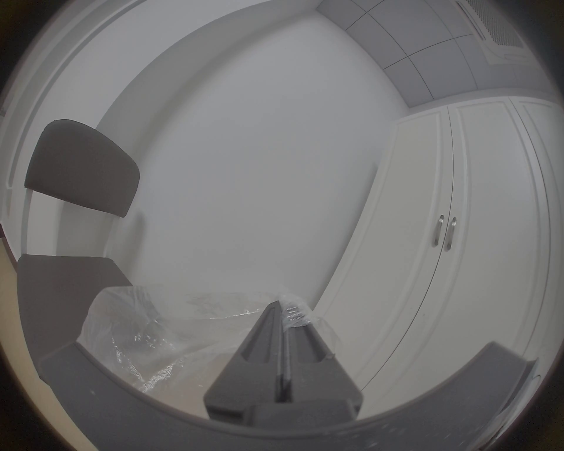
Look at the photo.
Tell me the distance from the viewpoint to the surface at [291, 154]. No need to be exact.
I'd say 0.74 meters.
At what distance from the camera does the surface at [253, 94] appear? No need to be exact.
Close to 0.61 meters.
Please estimate how far the surface at [253, 94] lies from the surface at [253, 172]. No need to be exact.
Somewhere around 0.42 meters.
Range to the surface at [369, 109]? No need to be exact.
Around 0.92 meters.
I want to know how far the surface at [337, 276] is from the camera. No need to be exact.
Its depth is about 0.65 meters.
Which is at a greater distance from the camera, the surface at [186, 247] or the surface at [346, 92]?
That's the surface at [346, 92].
